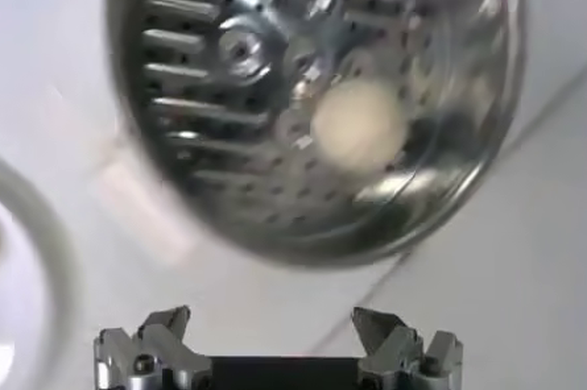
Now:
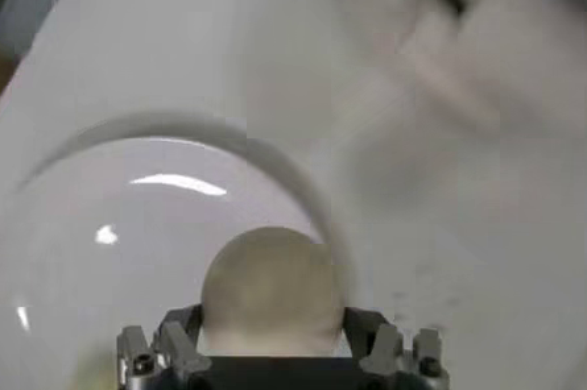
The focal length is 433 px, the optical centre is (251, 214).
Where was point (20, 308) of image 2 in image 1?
out of view
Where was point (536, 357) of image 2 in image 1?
out of view
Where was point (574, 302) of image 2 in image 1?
[309, 349]
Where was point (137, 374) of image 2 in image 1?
on the gripper
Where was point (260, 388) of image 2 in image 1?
on the gripper
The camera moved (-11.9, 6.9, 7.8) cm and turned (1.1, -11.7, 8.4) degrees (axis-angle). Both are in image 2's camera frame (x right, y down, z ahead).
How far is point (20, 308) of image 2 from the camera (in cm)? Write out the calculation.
Match in image 1: out of view, so can't triangulate
Estimated depth: about 38.1 cm
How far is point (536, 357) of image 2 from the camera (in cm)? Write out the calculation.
Match in image 1: out of view, so can't triangulate
Estimated depth: about 42.8 cm
